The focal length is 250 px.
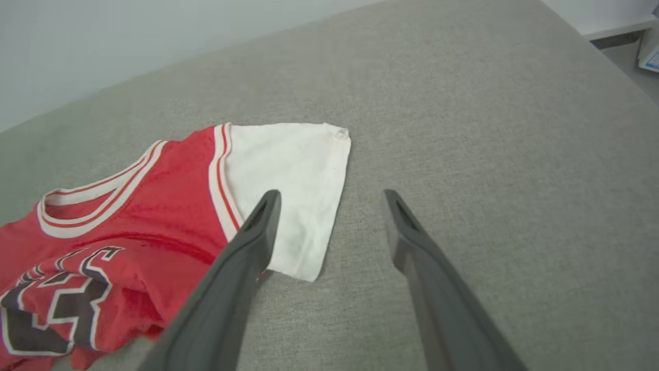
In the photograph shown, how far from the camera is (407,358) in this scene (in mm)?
154

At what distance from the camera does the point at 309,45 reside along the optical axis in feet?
1.043

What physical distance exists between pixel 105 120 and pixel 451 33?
1.514 feet

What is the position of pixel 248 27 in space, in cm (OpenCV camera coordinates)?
(-16.5, -32.3, 51.8)

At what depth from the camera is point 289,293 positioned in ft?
0.595

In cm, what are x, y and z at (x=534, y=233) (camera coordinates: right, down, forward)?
(14.0, 3.5, 16.5)

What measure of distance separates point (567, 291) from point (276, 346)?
7.50 inches

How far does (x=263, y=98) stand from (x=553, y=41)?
0.311 metres

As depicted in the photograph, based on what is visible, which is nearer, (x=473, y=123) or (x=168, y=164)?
(x=473, y=123)

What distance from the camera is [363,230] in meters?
0.189

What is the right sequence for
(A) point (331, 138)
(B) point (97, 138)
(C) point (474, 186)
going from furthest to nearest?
(B) point (97, 138)
(A) point (331, 138)
(C) point (474, 186)

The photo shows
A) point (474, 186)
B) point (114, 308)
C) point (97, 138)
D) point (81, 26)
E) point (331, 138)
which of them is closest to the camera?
point (114, 308)

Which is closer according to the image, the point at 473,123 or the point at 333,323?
the point at 333,323

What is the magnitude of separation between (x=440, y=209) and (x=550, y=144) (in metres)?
0.105

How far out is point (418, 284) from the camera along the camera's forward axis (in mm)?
72

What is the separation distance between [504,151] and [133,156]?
37.2cm

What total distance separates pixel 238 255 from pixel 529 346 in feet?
0.574

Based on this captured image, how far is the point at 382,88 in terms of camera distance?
25.0cm

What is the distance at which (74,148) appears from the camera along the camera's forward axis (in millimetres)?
325

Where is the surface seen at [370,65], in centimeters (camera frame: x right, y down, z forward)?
(4.7, -12.6, 27.1)

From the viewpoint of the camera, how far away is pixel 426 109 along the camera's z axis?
8.97 inches

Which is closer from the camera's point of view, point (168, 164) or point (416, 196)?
point (416, 196)

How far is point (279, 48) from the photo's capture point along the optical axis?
330 millimetres
